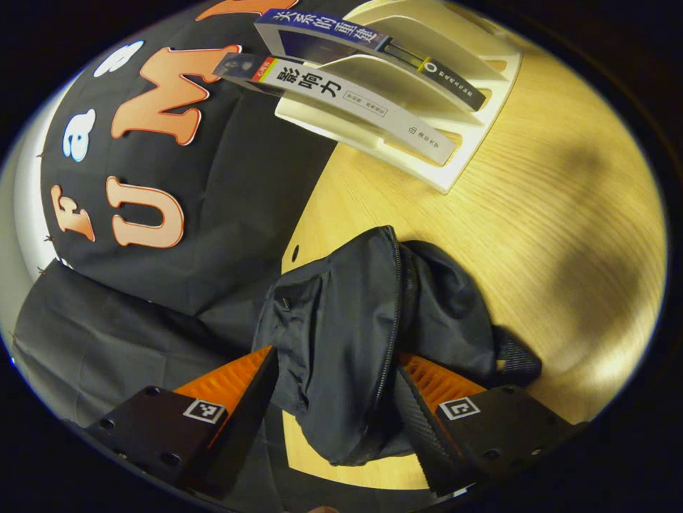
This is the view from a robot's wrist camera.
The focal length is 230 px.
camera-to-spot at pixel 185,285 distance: 71.5 centimetres
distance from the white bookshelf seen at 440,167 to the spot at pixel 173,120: 62.8 centimetres
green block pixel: can't see any green block
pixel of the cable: not in view
